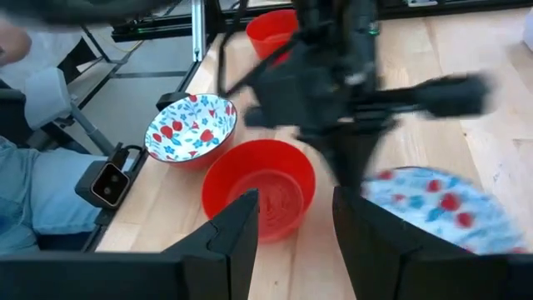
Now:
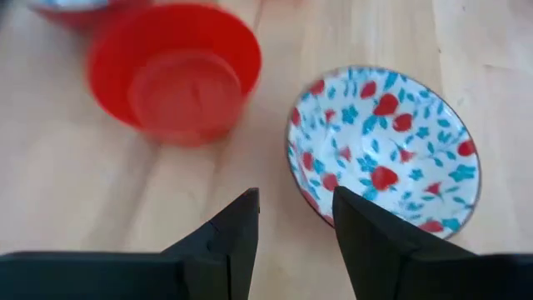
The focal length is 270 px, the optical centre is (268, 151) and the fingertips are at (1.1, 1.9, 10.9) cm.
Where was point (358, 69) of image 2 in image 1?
[396, 170]
